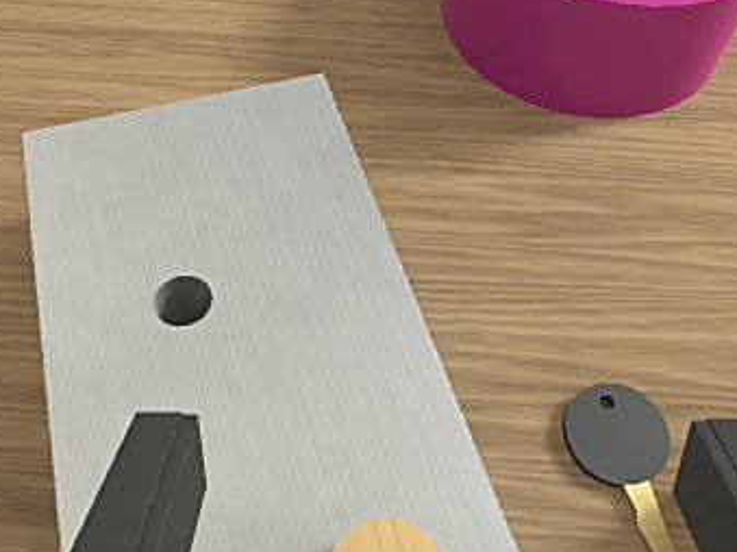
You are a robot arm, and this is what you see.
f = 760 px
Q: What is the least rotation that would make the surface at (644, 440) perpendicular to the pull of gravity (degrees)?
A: ~0°.
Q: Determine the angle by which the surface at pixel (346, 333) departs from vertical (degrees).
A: ~90°.
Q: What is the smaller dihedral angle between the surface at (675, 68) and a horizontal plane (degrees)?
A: ~90°.
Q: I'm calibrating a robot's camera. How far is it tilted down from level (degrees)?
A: ~59°.
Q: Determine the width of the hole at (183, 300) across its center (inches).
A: ~0.5 in.
